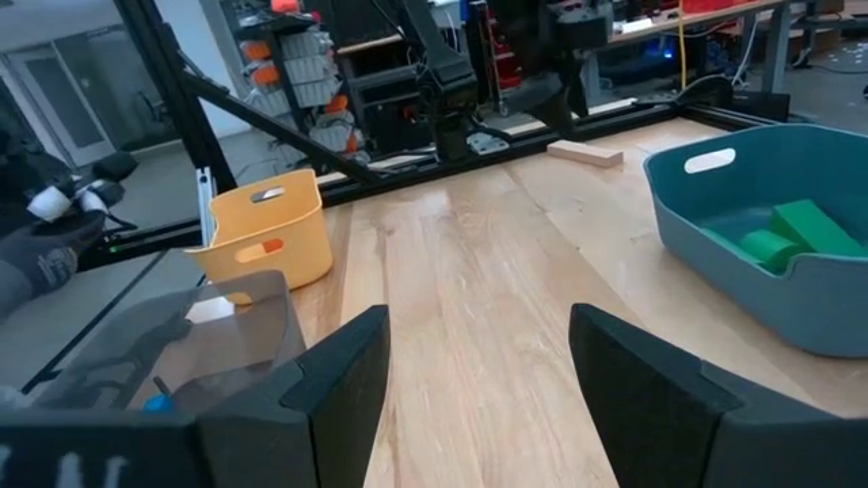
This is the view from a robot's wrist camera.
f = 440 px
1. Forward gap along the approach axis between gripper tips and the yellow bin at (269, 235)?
309 mm
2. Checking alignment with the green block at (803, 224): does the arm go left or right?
right
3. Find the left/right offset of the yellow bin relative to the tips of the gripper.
left by 174 mm
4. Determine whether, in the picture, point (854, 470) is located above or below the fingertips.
below
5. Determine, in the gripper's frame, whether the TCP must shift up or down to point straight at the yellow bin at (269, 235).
down
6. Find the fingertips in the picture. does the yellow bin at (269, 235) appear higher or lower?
higher
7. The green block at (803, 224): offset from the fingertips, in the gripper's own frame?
right by 274 mm; down by 47 mm; forward by 225 mm
